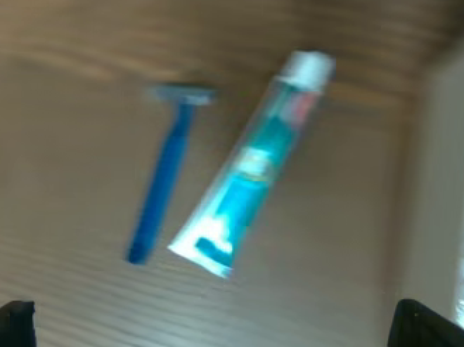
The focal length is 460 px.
How much lateral travel brings the tool tip in line with the toothpaste tube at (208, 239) in metres?
right: 0.003
How much approach distance remains between the fingertips and the toothpaste tube in metres?
0.156
